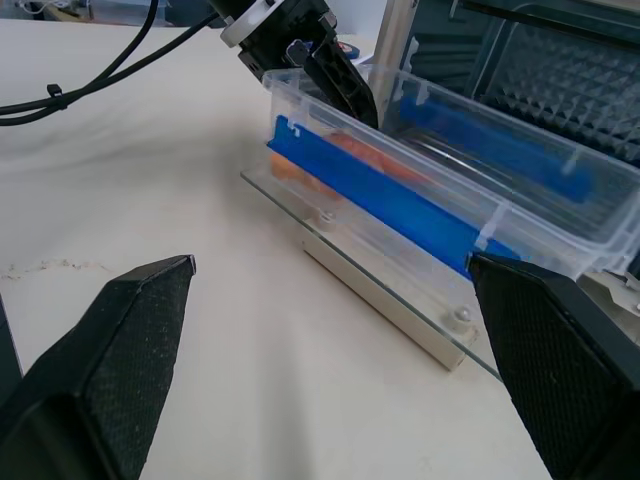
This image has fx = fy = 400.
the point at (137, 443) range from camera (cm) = 7
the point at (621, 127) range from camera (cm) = 31
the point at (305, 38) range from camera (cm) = 24
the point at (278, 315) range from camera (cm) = 22
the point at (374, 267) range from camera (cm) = 24
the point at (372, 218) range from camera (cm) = 25
